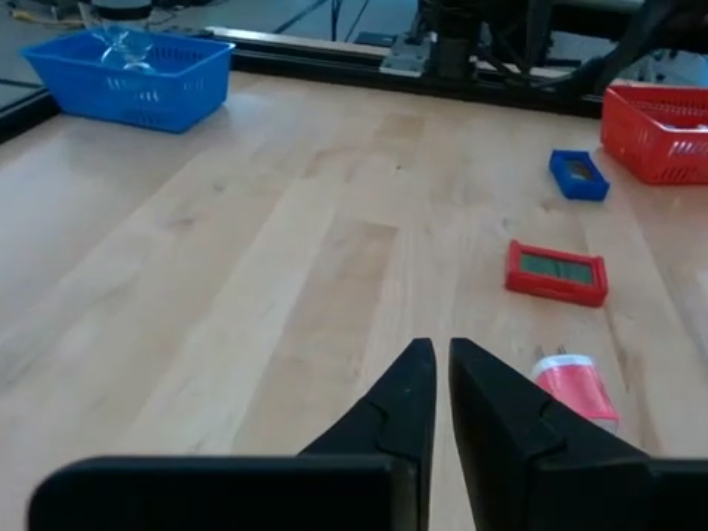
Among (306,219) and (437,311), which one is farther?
(306,219)

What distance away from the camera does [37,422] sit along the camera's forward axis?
0.223 meters

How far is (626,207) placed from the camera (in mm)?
382

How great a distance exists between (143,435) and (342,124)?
357mm

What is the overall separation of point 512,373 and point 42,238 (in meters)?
0.341

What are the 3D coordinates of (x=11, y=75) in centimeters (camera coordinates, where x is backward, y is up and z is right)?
(-277.6, 103.8, -187.0)

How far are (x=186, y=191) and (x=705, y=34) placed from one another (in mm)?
852

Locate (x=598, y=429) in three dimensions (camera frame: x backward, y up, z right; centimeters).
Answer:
(-6.2, -2.2, 3.3)

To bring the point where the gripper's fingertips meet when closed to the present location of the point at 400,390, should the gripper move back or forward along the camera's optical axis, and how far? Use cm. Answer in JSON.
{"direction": "back", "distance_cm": 3.1}

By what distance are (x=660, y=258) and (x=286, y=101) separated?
0.399m

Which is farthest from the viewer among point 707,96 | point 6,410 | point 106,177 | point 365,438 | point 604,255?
point 707,96

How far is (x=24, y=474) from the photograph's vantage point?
8.05 inches

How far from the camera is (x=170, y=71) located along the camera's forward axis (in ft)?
1.693

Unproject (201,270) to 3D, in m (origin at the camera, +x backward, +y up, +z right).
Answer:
(-0.308, -0.003, -0.095)

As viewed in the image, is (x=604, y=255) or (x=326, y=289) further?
(x=604, y=255)

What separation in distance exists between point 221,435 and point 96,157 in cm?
30.2

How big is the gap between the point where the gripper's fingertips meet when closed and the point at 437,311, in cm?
17.7

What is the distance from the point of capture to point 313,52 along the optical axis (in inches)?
24.28

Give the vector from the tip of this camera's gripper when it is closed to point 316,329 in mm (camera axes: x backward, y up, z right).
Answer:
(-161, -16, -40)

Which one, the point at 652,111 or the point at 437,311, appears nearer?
the point at 437,311

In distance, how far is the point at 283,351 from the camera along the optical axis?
25.7 cm

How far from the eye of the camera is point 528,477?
58 millimetres

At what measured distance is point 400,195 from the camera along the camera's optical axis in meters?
0.384

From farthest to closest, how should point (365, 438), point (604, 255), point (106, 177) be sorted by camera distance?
point (106, 177), point (604, 255), point (365, 438)

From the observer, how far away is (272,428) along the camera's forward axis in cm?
22.1

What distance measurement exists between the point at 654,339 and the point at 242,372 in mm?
234

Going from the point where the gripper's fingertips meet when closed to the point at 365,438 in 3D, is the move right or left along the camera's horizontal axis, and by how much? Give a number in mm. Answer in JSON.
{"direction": "left", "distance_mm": 18}
